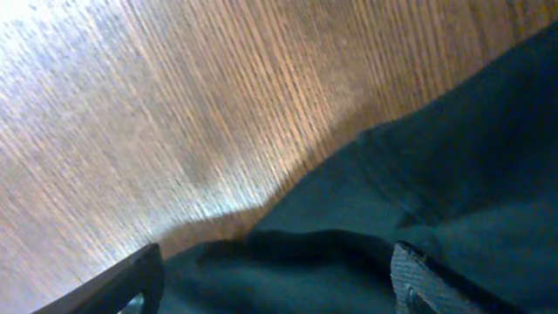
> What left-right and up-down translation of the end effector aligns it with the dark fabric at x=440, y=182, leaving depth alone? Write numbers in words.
right by sixty-one millimetres; up by seventeen millimetres
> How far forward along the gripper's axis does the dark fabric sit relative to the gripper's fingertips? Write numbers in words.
twenty millimetres
